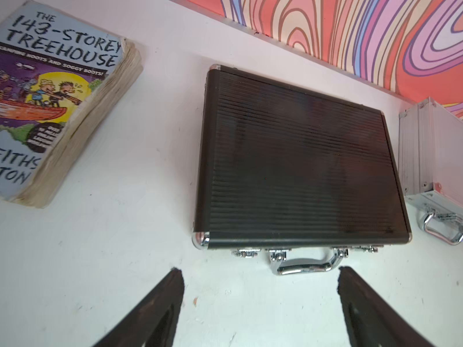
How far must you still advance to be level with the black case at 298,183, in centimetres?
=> 14.1
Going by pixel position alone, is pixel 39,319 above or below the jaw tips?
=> below
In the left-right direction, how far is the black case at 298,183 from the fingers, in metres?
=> 0.049 to the right
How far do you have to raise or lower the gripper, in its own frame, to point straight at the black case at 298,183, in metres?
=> 0.031 down
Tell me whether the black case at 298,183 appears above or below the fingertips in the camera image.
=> above
